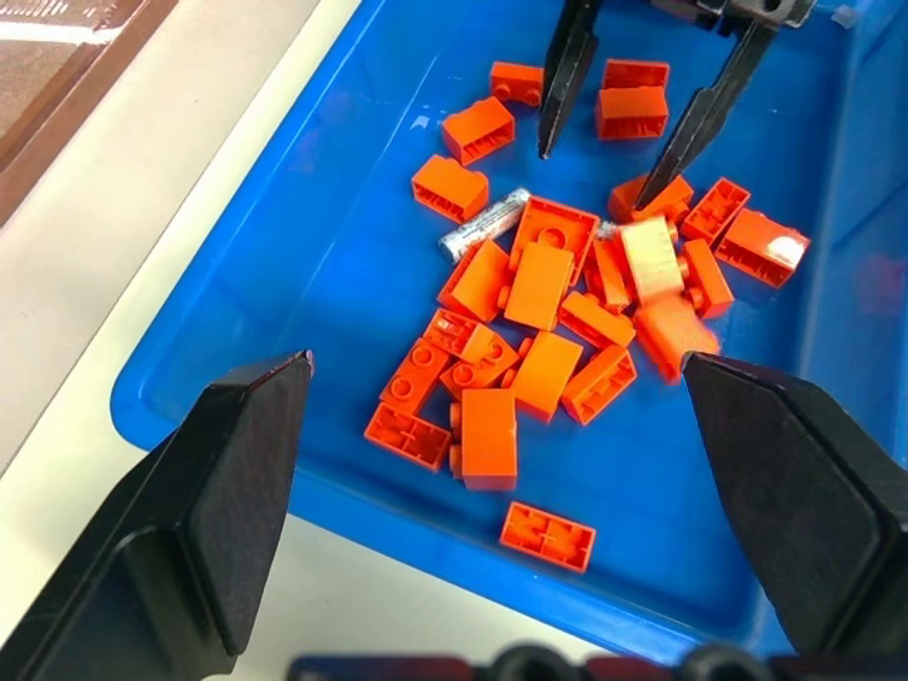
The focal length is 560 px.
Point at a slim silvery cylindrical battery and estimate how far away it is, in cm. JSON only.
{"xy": [502, 213], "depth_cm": 24.0}
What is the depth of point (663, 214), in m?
0.238
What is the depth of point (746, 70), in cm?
19.0
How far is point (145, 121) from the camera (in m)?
0.293
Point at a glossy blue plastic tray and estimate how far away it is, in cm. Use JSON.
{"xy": [319, 258], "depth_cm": 25.0}
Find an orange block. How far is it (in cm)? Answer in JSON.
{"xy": [477, 131], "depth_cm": 26.0}
